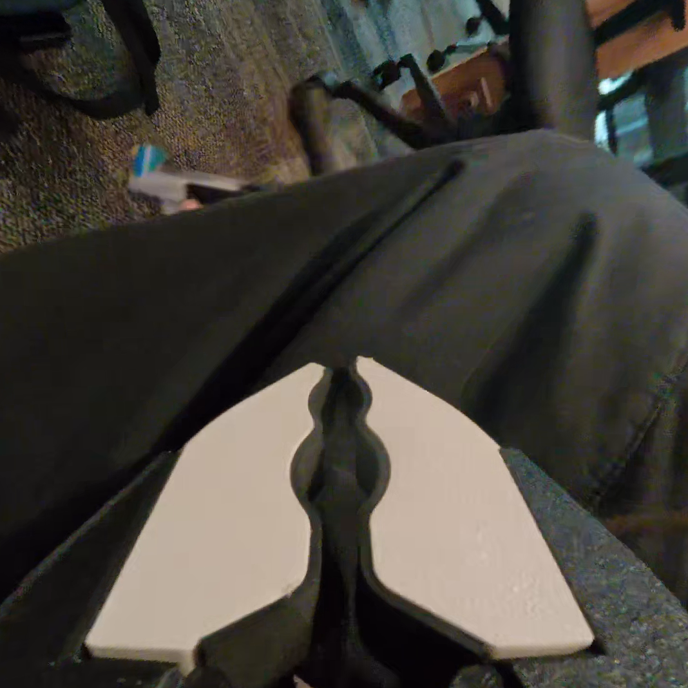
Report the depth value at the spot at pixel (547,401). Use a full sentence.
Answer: Along the camera's viewing axis, the spot at pixel (547,401) is 0.165 m out.
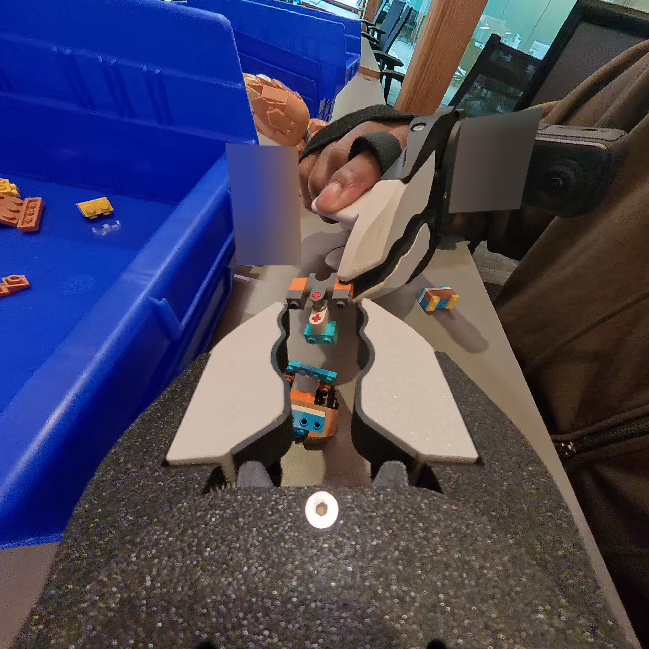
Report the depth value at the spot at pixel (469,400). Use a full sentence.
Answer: Along the camera's viewing axis, the spot at pixel (469,400) is 0.076 m out.
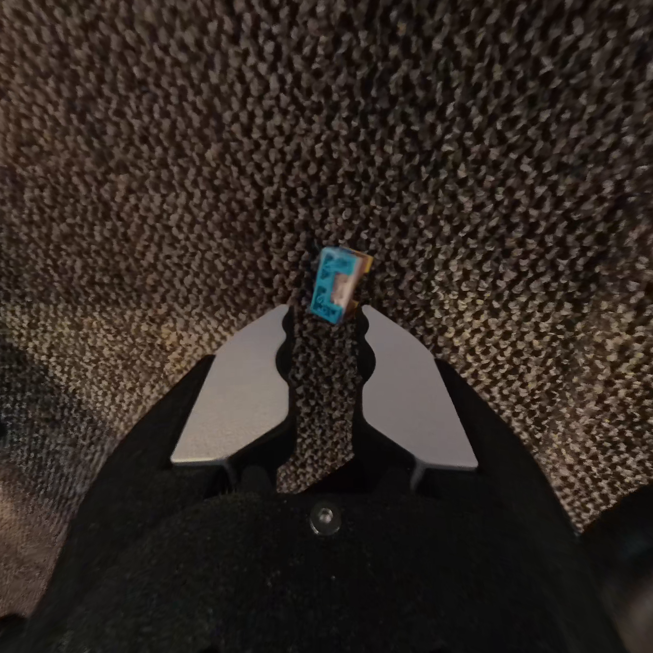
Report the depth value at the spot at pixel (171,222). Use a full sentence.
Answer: Along the camera's viewing axis, the spot at pixel (171,222) is 0.149 m out.
